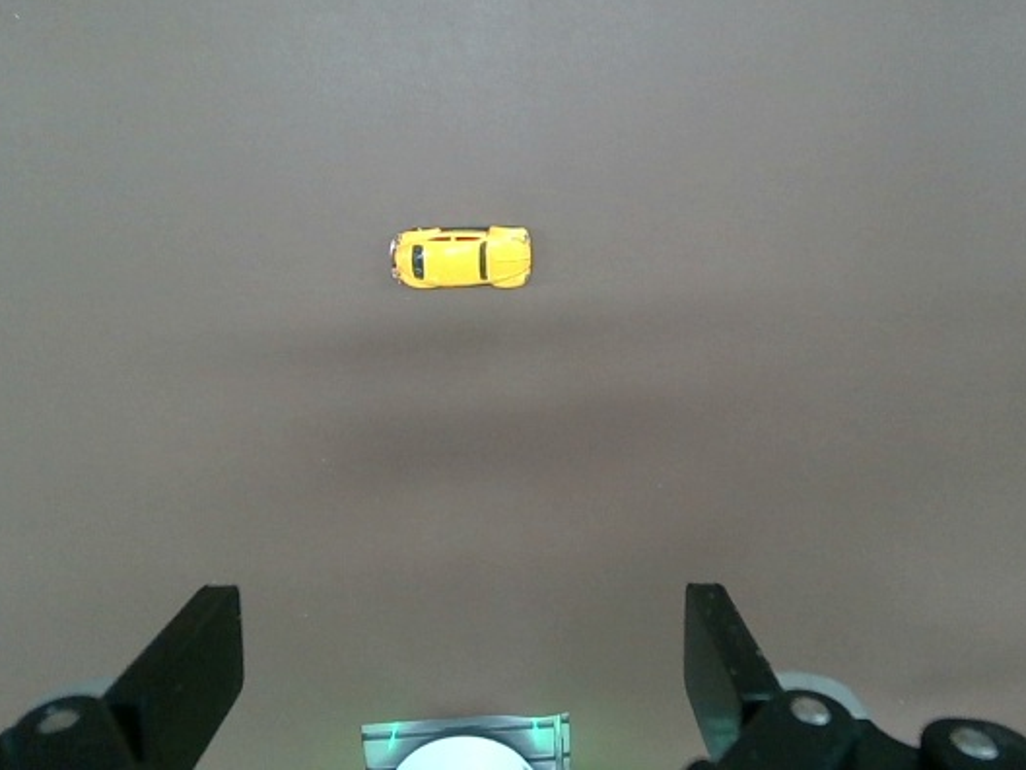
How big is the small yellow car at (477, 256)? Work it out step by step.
Real span ≈ 10.8 cm
Edge pixels: (391, 259), (531, 255)
Span in pixels = √((531 - 391)² + (259 - 255)²) = 140 px
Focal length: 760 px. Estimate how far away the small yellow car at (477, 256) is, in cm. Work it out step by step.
Depth = focal length × real span / span in pixels = 760 × 10.8 / 140 = 58.6 cm
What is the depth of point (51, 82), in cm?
56.1
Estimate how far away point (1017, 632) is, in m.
0.704
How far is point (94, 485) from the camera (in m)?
0.639
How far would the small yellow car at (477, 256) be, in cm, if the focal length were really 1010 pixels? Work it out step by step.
Depth = focal length × real span / span in pixels = 1010 × 10.8 / 140 = 77.9 cm
